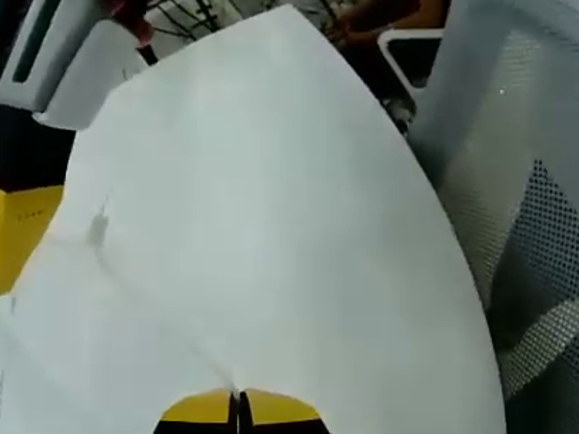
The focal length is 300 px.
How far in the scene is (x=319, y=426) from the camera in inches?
2.98

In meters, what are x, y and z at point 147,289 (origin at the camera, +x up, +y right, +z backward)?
(-0.066, -0.131, -0.255)

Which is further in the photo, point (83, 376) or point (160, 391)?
point (83, 376)

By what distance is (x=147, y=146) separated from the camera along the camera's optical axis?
0.393m

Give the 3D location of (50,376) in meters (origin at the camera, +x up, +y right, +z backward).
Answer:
(-0.179, -0.267, -0.229)

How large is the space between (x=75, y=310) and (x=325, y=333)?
0.281 m

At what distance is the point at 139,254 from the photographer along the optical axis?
0.282m

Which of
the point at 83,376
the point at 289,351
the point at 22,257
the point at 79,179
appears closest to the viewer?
the point at 22,257

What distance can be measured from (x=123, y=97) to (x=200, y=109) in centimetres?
30.6

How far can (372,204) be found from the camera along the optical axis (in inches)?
9.28

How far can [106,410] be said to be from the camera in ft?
0.637

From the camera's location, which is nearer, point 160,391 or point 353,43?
point 160,391

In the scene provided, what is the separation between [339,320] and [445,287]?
78 millimetres

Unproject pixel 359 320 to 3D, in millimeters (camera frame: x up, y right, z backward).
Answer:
(-67, 49, -191)

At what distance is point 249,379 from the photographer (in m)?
0.187

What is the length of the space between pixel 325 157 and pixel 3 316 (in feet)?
1.823

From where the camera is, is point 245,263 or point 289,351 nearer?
point 289,351

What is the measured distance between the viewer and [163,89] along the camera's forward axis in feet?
1.614

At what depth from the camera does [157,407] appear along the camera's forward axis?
0.617 ft

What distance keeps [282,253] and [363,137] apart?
0.447 feet

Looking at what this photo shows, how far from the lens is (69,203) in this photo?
398 mm

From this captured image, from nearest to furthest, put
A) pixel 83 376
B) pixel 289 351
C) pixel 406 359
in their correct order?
1. pixel 406 359
2. pixel 289 351
3. pixel 83 376

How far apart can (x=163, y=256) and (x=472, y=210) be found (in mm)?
276
